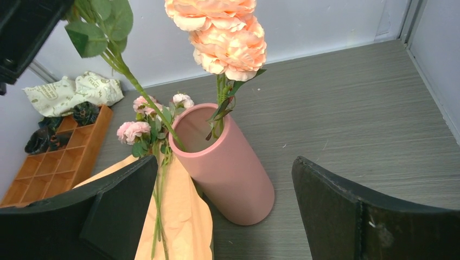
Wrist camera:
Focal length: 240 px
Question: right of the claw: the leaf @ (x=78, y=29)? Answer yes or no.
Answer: No.

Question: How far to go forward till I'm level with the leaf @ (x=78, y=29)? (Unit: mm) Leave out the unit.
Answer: 116

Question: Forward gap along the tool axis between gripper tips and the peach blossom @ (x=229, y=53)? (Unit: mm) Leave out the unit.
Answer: 104

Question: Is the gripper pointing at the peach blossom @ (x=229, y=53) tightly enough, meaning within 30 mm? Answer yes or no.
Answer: Yes.

